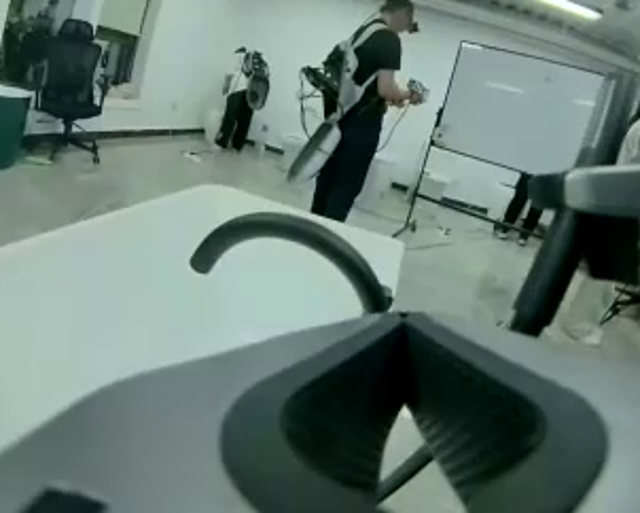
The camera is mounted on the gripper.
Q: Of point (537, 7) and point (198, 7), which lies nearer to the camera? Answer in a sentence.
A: Comparing point (537, 7) with point (198, 7), the nearer to the camera is point (537, 7).
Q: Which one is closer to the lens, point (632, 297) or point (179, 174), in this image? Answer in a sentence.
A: For point (632, 297) versus point (179, 174), closer to the camera is point (632, 297).
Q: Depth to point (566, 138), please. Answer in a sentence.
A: The z-distance from the camera to point (566, 138) is 1.63 m.
